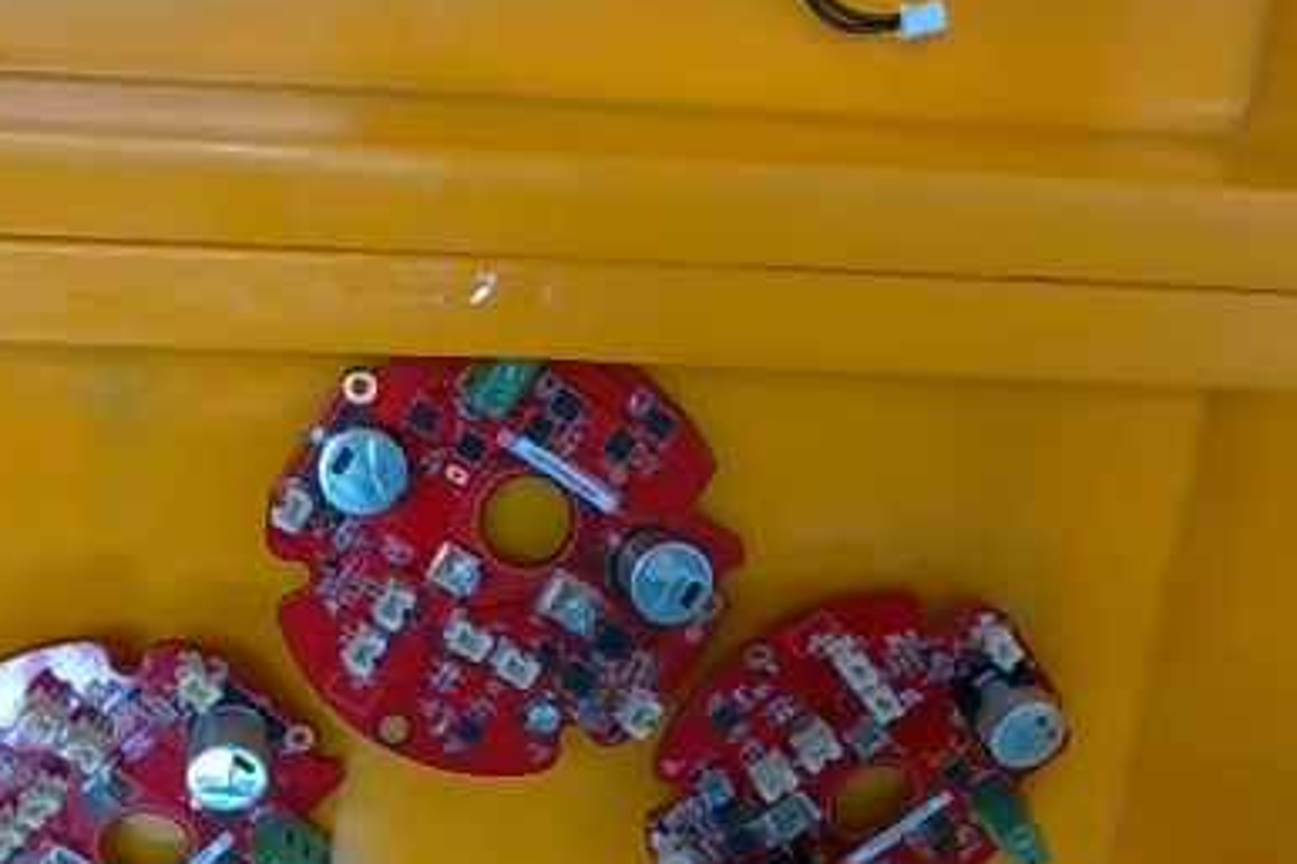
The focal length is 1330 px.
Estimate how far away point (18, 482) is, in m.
0.26
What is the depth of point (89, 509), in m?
0.27
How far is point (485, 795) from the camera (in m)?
0.29
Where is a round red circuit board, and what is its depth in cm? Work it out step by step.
Location: (408, 613)
Edges: (310, 568), (730, 568)
Apparent span = 730 - 310 = 420 px
Actual span ≈ 8.6 cm
Distance = focal length * actual span / apparent span = 1330 * 8.6 / 420 = 27.2 cm
